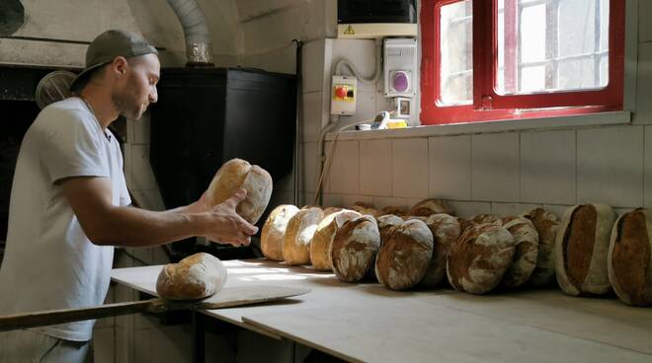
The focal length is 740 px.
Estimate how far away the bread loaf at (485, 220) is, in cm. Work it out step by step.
Endpoints: (469, 221), (500, 218)
Real size: about 11.2 cm
Size in pixels = sqrt((500 - 469)^2 + (221 - 218)^2) = 31 px
Distance from the camera = focal length * real size / size in pixels = 740 * 11.2 / 31 = 267.4 cm
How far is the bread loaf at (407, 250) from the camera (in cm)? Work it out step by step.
Endpoints: (404, 220), (404, 289)
Real size: about 23.0 cm
Size in pixels = 289 - 220 = 69 px
Distance from the camera = focal length * real size / size in pixels = 740 * 23.0 / 69 = 246.7 cm
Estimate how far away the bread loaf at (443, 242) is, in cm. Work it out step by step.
Endpoints: (444, 213), (438, 285)
Real size: about 24.7 cm
Size in pixels = sqrt((444 - 438)^2 + (285 - 213)^2) = 72 px
Distance from the camera = focal length * real size / size in pixels = 740 * 24.7 / 72 = 253.9 cm
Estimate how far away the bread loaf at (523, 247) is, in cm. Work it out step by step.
Endpoints: (519, 215), (520, 286)
Real size: about 22.8 cm
Size in pixels = sqrt((520 - 519)^2 + (286 - 215)^2) = 71 px
Distance from the camera = focal length * real size / size in pixels = 740 * 22.8 / 71 = 237.6 cm
